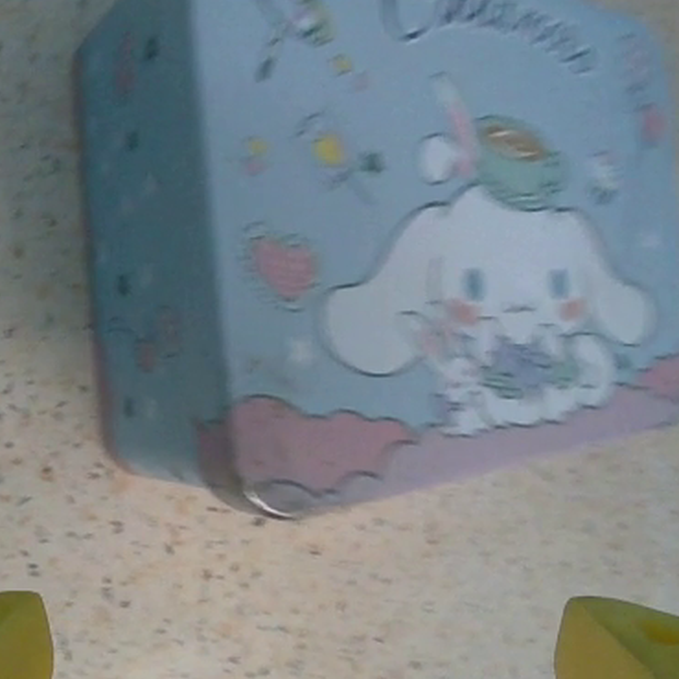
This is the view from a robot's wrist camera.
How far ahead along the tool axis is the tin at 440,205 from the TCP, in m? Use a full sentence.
Along the tool axis, the tin at 440,205 sits beyond the tool tip by 0.100 meters.
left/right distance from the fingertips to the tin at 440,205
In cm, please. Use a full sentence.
The left/right gap between the gripper fingers and the tin at 440,205 measures 3.2 centimeters to the right.
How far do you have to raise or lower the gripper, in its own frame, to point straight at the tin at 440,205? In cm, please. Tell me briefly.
Shift 3.1 centimeters up.
